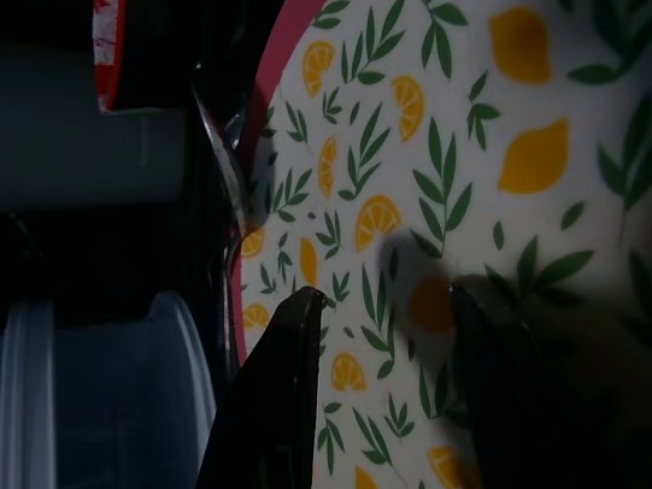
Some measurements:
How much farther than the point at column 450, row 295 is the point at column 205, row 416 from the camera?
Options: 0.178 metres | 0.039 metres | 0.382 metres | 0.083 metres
0.178 metres
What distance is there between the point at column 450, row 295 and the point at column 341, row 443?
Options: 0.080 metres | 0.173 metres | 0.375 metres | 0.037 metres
0.080 metres
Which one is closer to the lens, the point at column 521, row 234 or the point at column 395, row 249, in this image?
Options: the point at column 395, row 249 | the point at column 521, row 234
the point at column 521, row 234
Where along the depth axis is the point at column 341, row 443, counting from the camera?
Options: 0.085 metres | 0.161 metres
0.161 metres
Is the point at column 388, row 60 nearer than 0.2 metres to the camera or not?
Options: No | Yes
Yes
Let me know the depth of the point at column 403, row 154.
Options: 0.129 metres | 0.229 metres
0.129 metres
